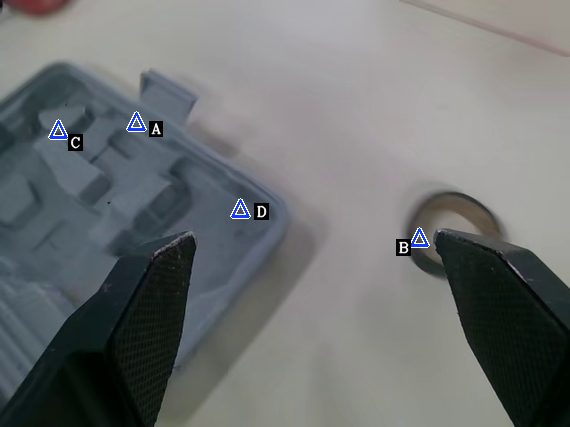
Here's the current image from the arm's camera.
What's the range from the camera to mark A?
Maybe 20.7 cm.
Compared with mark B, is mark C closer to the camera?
no
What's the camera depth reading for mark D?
Around 17.8 cm.
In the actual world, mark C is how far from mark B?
roughly 22.1 cm
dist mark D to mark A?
Straight line: 8.9 cm.
